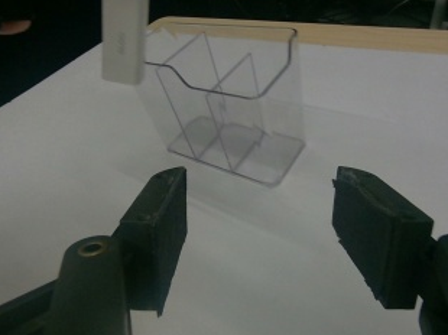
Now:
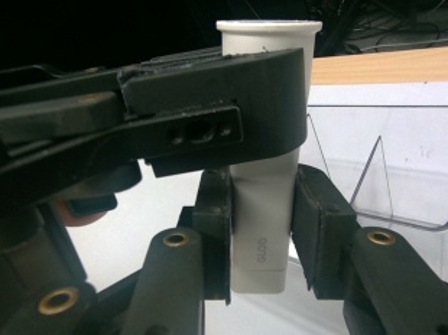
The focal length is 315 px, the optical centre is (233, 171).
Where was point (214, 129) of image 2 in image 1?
moved
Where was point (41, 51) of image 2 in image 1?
out of view
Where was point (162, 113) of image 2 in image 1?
out of view
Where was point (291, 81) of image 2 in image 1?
moved
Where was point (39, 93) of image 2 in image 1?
out of view
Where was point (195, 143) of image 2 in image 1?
moved
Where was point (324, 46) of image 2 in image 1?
hidden
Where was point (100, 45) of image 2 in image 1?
out of view
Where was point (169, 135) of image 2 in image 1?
out of view
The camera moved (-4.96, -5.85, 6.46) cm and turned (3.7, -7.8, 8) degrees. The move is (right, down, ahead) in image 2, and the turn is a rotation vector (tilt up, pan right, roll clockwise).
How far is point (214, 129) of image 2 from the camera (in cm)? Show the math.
In image 1: it moved, so can't triangulate
Depth by eye ≈ 6.7 cm
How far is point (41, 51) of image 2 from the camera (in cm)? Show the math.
In image 1: out of view, so can't triangulate
Depth by eye ≈ 109.0 cm
